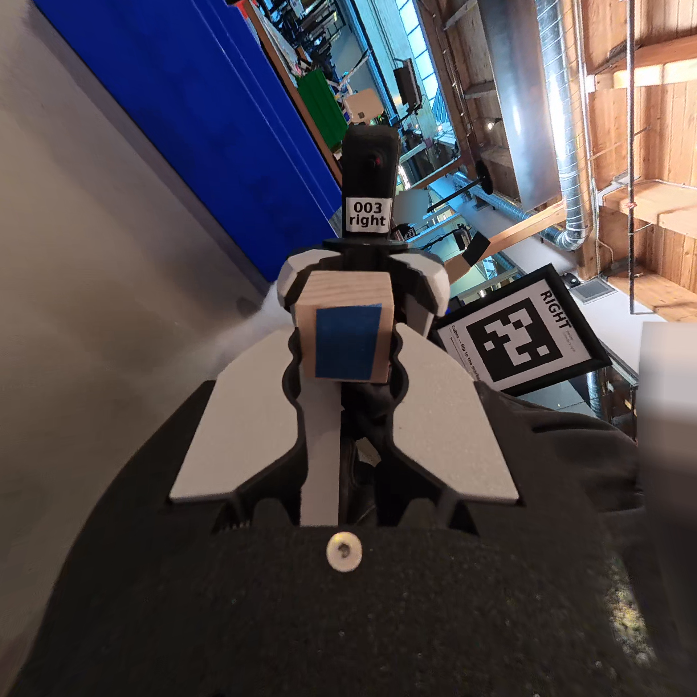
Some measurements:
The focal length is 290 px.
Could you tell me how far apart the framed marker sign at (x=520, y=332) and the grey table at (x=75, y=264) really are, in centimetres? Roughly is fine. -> 75 cm.
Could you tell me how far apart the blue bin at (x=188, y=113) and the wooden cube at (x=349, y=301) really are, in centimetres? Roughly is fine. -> 26 cm.
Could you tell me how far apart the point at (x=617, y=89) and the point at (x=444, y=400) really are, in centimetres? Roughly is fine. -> 466 cm.
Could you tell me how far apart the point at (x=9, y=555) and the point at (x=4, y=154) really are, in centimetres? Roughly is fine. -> 19 cm.
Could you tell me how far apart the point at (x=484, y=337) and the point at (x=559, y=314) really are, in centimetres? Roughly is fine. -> 16 cm.
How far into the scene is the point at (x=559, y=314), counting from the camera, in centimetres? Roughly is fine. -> 64 cm.
